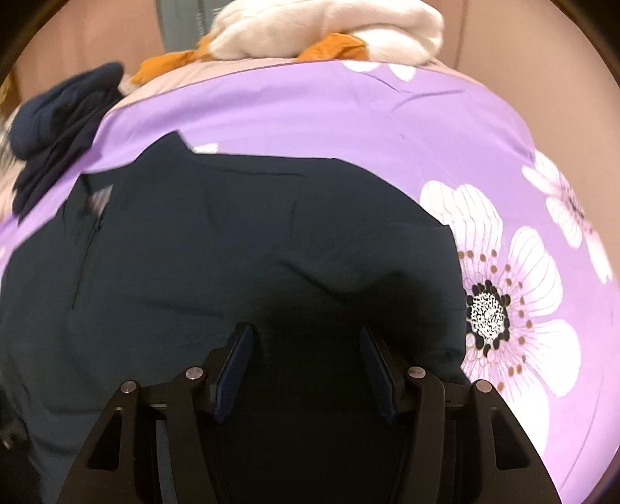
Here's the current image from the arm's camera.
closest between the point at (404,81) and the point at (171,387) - the point at (171,387)
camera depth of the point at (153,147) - 0.18 m
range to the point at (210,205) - 0.14 m
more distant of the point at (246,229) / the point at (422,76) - the point at (422,76)
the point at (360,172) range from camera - 0.14 m
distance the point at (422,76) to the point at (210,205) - 0.40 m
